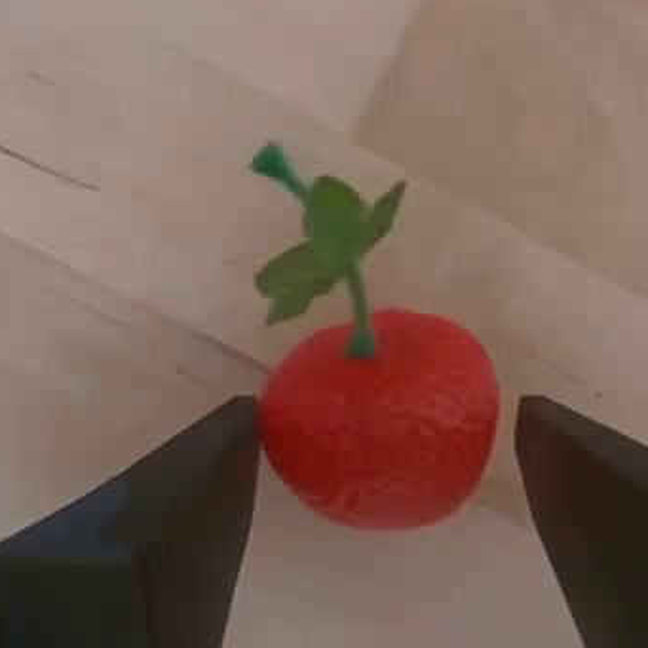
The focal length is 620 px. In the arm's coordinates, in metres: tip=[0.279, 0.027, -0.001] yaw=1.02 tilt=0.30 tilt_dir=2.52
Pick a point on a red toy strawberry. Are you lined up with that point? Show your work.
Red toy strawberry: at (379, 401)
Going straight down, the gripper lands at: (398, 414)
Error right in the image ≈ -0.005 m
Error up in the image ≈ 0.005 m
Image right, in the arm's axes = (cos(yaw), sin(yaw)) = (cos(1.02), sin(1.02)) = (0.523, 0.852)
Image up, in the arm's axes = (-sin(yaw), cos(yaw)) = (-0.852, 0.523)
Move = error right × image right + error up × image up = -0.005 × (0.523, 0.852) + 0.005 × (-0.852, 0.523) = (-0.007, -0.002) m
Goal = tip + move = (0.279, 0.027) + (-0.007, -0.002) = (0.272, 0.025) m
Length of the move = √((-0.007)² + (-0.002)²) = 0.007 m
Lined up (within 0.02 m)? 0.007 < 0.02, so yes
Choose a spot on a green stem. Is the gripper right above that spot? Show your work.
Green stem: at (363, 346)
Going straight down, the gripper lands at: (398, 414)
Error right in the image ≈ -0.006 m
Error up in the image ≈ 0.012 m
Image right, in the arm's axes = (cos(yaw), sin(yaw)) = (cos(1.02), sin(1.02)) = (0.523, 0.852)
Image up, in the arm's axes = (-sin(yaw), cos(yaw)) = (-0.852, 0.523)
Move = error right × image right + error up × image up = -0.006 × (0.523, 0.852) + 0.012 × (-0.852, 0.523) = (-0.013, 0.001) m
Goal = tip + move = (0.279, 0.027) + (-0.013, 0.001) = (0.266, 0.028) m
Length of the move = √((-0.013)² + 0.001²) = 0.013 m
Lined up (within 0.02 m)? 0.013 < 0.02, so yes
